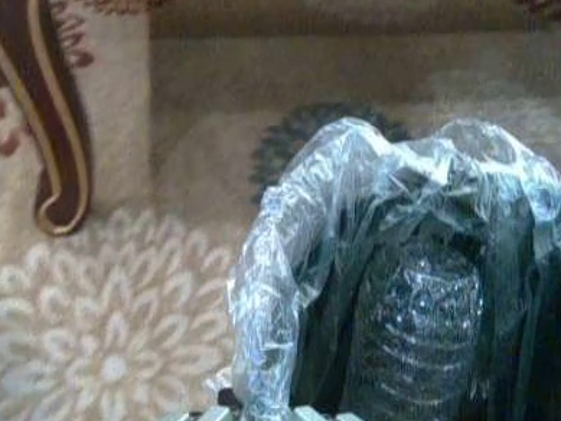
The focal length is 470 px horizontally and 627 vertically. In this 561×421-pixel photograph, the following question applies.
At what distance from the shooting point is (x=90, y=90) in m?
0.894

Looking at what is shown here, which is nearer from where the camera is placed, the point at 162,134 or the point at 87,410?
the point at 87,410

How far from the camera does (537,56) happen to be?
117.1cm

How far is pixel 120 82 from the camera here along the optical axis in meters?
0.918

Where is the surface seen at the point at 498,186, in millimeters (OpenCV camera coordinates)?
(96, -8, 221)

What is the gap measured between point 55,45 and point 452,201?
50.9cm

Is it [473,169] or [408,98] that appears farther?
[408,98]

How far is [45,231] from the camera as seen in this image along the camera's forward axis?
69.3 centimetres

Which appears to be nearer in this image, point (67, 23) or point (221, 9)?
point (67, 23)

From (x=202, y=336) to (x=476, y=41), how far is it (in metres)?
0.896

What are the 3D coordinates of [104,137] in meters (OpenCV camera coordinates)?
(-0.319, -0.100, 0.824)

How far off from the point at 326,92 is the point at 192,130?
290 mm

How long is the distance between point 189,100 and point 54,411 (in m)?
0.520

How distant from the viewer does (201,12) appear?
1.106 metres

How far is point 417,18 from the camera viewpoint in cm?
120.7

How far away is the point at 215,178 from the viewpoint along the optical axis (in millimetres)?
807

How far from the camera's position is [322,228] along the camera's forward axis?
0.197m

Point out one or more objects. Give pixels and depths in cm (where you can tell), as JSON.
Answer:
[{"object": "liner", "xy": [339, 204], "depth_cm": 20.1}, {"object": "ribbed clear bottle", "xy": [417, 343]}, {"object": "curved table leg", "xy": [59, 111], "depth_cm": 58.5}]
